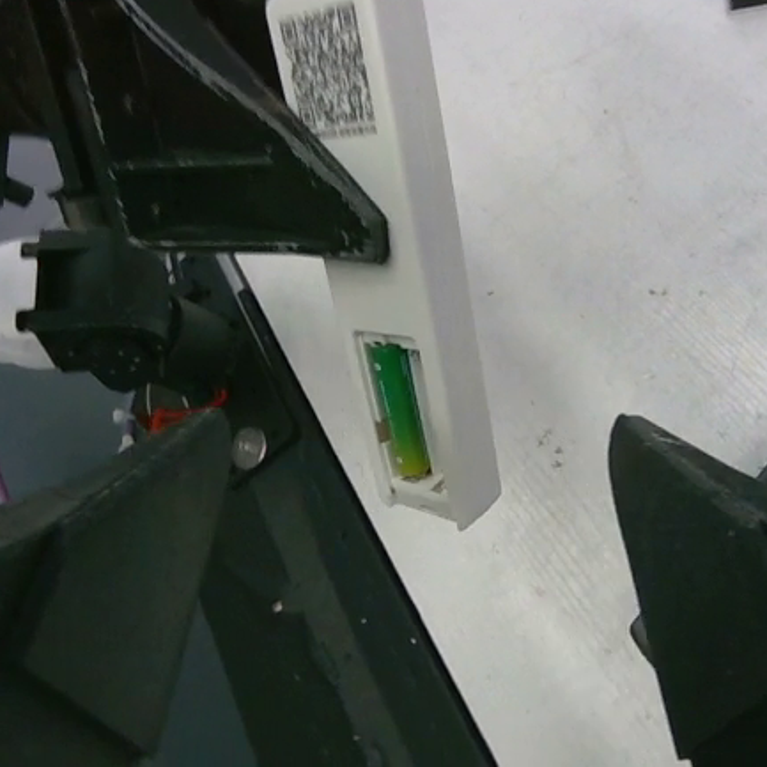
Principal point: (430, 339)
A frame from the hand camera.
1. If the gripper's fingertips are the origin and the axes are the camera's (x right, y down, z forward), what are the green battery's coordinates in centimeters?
(-0.7, -0.9, 4.3)
